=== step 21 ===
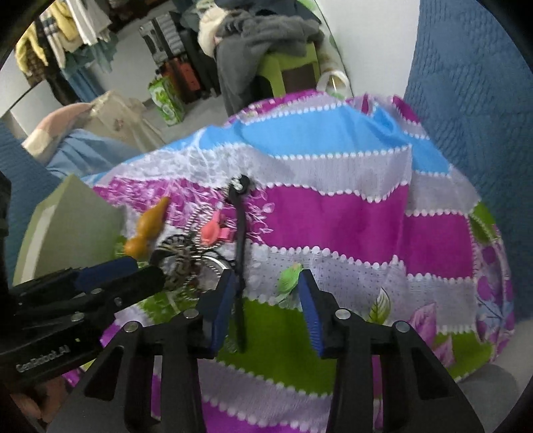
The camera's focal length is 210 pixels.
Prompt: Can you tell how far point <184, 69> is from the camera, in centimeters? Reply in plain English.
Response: The depth is 109.4 centimetres.

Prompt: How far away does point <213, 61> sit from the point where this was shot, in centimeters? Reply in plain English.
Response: Maybe 100.4 centimetres.

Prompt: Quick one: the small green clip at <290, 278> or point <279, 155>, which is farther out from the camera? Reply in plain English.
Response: It would be point <279, 155>.

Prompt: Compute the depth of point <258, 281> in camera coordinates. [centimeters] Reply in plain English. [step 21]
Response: About 16.7 centimetres.

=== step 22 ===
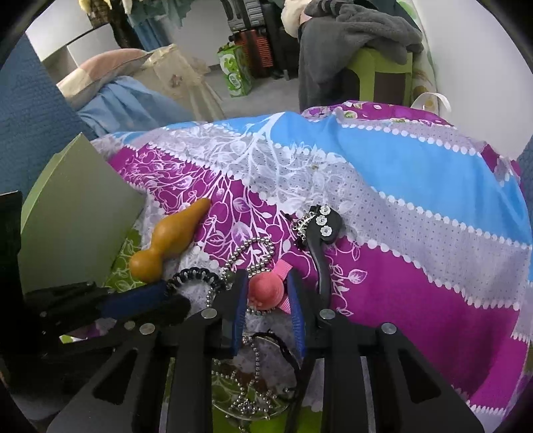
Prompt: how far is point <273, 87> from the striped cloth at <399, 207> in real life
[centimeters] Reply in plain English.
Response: I get 133.9 centimetres.

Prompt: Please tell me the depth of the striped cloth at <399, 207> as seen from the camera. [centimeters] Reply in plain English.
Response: Close to 13.2 centimetres.

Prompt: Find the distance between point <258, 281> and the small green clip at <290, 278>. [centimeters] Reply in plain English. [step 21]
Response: 2.8 centimetres or so.

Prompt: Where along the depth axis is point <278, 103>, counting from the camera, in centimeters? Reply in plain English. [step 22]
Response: 101.8 centimetres from the camera.

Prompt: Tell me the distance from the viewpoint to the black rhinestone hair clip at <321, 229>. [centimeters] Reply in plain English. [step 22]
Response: The depth is 12.7 centimetres.

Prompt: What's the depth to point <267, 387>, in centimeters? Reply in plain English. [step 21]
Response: Looks like 11.5 centimetres.

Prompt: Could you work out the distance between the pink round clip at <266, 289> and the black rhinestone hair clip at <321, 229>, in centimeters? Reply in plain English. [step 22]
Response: Roughly 5.1 centimetres.

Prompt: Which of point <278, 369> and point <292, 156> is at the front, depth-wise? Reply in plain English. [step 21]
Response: Point <278, 369> is closest.

